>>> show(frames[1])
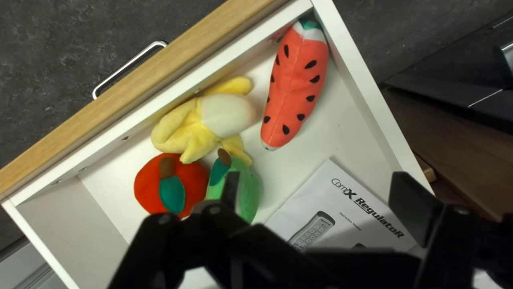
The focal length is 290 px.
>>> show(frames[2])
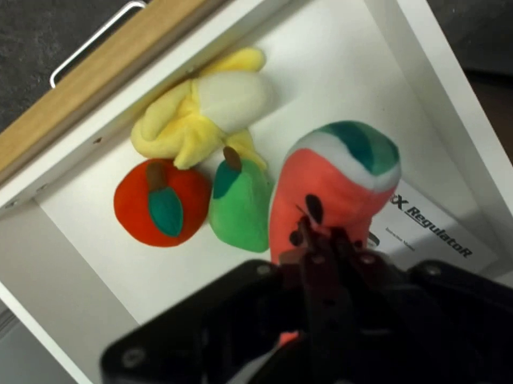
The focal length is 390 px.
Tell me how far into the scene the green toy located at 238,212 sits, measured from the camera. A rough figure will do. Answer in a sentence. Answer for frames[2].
The image puts the green toy located at 238,212 at a depth of 322 millimetres.
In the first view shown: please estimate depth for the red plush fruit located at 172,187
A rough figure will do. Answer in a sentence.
The estimated depth of the red plush fruit located at 172,187 from the camera is 318 millimetres.
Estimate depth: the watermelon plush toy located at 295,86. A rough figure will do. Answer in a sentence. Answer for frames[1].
The camera sees the watermelon plush toy located at 295,86 at a depth of 274 millimetres.
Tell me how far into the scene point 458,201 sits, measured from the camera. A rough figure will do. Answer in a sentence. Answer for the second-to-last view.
Seen from the camera, point 458,201 lies at a depth of 302 millimetres.
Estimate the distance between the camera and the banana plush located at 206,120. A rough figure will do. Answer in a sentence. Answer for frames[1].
The camera is separated from the banana plush located at 206,120 by 296 millimetres.
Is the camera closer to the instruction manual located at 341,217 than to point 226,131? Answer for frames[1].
No.
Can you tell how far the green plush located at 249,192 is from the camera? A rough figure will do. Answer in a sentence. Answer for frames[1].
Relative to the camera, the green plush located at 249,192 sits at a depth of 328 millimetres.
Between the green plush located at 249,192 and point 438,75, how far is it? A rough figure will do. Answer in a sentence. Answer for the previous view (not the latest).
The green plush located at 249,192 lies at a distance from point 438,75 of about 506 millimetres.
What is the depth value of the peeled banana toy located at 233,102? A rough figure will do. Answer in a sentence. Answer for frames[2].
The range from the camera to the peeled banana toy located at 233,102 is 290 millimetres.
